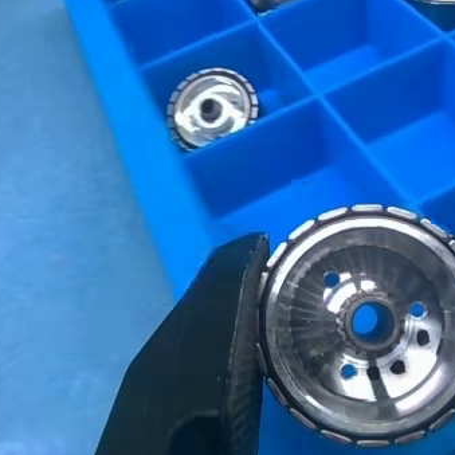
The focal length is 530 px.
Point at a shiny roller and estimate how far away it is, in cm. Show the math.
Position in the image: (372, 345)
Endpoints: (376, 206), (376, 446)
Span in pixels = 446 - 206 = 240 px
Physical span ≈ 3.6 cm
Distance from the camera = focal length · physical span / span in pixels = 530 · 3.6 / 240 = 8.0 cm
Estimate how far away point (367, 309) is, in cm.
8.5
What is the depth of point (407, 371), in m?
0.081
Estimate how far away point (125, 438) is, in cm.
5.6
